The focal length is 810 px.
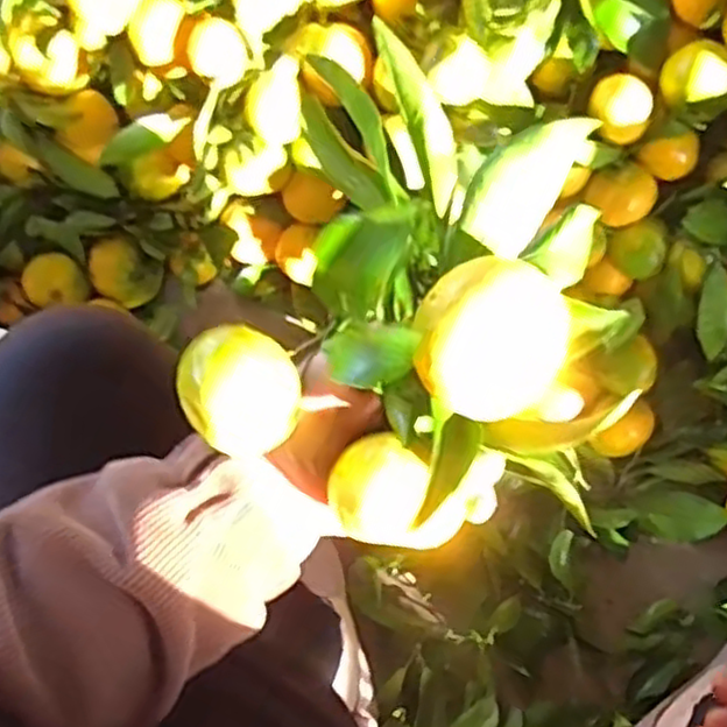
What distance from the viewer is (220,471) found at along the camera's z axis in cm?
35.6

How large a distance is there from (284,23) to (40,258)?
0.337m

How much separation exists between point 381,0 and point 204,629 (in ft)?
1.948

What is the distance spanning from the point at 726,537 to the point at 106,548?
2.065 feet

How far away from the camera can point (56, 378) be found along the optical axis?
1.483 feet

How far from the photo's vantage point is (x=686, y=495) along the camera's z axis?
790 millimetres

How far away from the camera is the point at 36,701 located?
306 millimetres

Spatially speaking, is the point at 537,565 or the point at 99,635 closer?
the point at 99,635

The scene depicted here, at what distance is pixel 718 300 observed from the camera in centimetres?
69.9

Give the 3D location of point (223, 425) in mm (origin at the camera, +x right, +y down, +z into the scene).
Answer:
(-56, 28, 335)

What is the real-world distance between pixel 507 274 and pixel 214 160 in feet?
1.851

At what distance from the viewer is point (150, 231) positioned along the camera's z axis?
34.28 inches

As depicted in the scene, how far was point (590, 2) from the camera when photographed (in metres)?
0.677

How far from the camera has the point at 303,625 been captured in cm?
59.4

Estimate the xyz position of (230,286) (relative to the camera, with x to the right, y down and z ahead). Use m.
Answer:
(-0.139, -0.074, 0.915)

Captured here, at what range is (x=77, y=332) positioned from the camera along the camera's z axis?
0.451 m

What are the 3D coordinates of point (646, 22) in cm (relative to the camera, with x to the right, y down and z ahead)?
(22.7, -26.2, 68.4)

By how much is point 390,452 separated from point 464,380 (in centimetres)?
4.5

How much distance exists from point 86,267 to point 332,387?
59.9cm
